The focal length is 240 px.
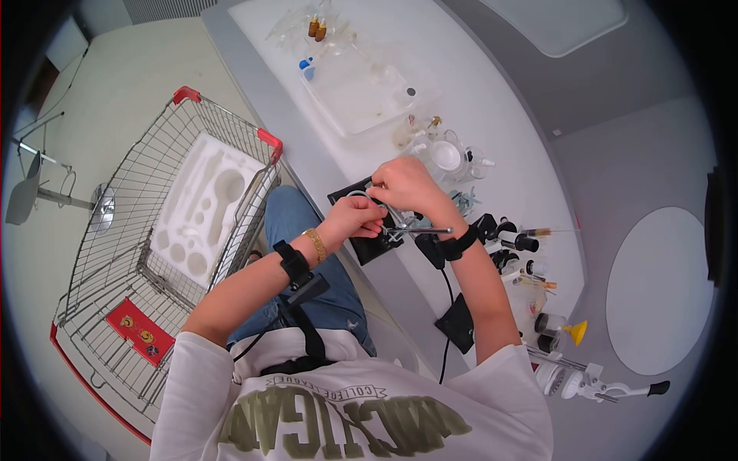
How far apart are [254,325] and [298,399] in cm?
24.1

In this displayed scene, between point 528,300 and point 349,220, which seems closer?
point 349,220

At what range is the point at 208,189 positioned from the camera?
62.8 centimetres

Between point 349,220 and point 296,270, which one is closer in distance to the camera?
point 296,270

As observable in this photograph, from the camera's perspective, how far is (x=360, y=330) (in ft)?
1.406

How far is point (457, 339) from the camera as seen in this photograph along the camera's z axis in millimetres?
679

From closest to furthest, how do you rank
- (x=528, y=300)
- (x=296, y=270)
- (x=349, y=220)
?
(x=296, y=270) < (x=349, y=220) < (x=528, y=300)

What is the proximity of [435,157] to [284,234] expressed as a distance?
0.428m

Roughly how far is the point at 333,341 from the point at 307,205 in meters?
0.380

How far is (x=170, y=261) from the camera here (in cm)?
60.8

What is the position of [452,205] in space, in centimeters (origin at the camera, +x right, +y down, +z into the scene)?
(14.2, -3.5, 36.0)

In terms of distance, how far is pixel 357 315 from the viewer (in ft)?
1.628

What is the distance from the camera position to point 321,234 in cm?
36.6

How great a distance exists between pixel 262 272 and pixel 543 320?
3.989 feet

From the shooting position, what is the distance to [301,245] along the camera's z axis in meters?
0.350

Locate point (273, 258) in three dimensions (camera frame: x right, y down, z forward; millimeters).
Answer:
(-131, 46, 329)

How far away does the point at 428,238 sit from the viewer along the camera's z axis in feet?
1.287

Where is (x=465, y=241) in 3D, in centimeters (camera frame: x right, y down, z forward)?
(16.1, 2.1, 34.7)

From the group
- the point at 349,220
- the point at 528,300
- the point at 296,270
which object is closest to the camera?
the point at 296,270

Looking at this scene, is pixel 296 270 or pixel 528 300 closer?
pixel 296 270

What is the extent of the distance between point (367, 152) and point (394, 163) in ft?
0.908

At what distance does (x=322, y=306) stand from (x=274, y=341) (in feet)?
0.450

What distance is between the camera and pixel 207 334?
0.242m
